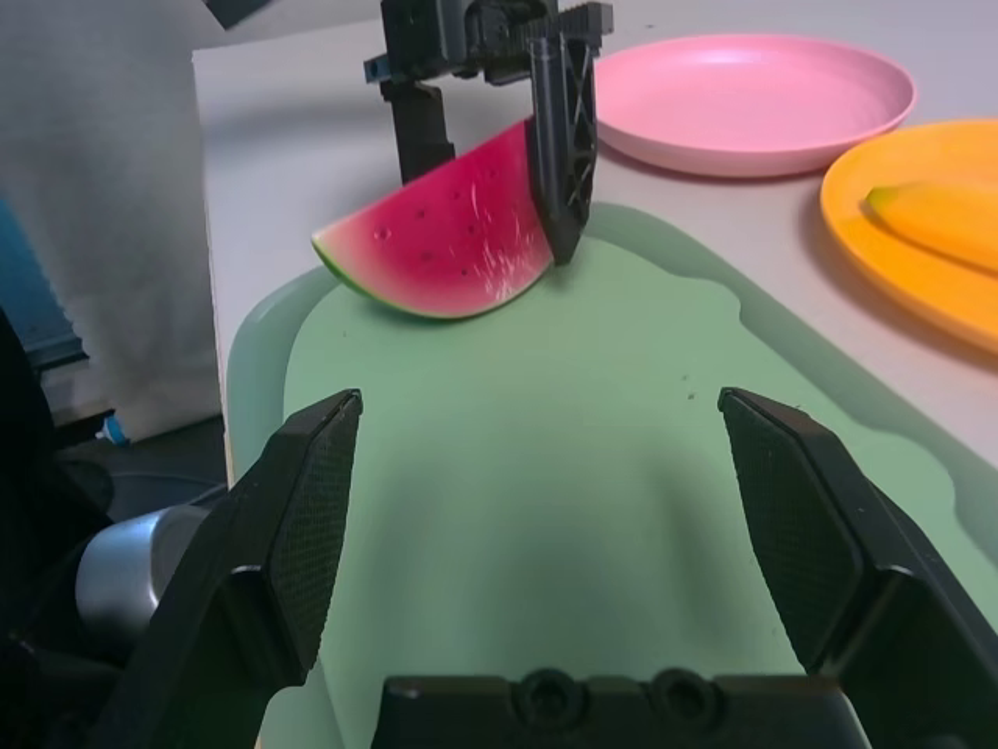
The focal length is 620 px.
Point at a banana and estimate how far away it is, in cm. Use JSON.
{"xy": [944, 217], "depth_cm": 25.1}
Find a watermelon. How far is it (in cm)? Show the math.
Pixel: (452, 245)
Edges: (416, 180), (486, 311)
Size in the image = sqrt((486 - 416)**2 + (311 - 180)**2) = 149 px
Physical size ~ 6.0 cm
Depth = focal length * physical size / size in the image = 620 * 6.0 / 149 = 25.0 cm
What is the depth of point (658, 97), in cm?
40.8
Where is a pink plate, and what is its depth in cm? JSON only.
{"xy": [702, 105], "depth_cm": 39.3}
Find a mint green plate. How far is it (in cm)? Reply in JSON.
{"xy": [546, 506], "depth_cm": 19.4}
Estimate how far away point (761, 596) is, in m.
0.166
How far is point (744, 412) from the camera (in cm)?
11.7
